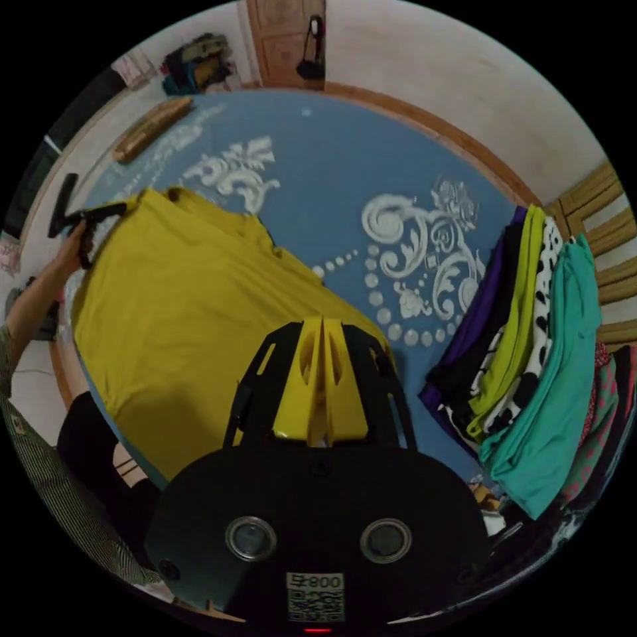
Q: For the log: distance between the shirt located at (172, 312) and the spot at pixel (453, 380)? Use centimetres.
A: 44.6 centimetres
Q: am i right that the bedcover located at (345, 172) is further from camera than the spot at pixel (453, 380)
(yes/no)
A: yes
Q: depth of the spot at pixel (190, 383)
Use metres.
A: 0.255 metres
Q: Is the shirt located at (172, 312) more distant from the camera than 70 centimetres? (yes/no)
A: no
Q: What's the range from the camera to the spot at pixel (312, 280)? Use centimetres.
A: 27.3 centimetres
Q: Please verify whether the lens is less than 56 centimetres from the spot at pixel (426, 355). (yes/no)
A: yes
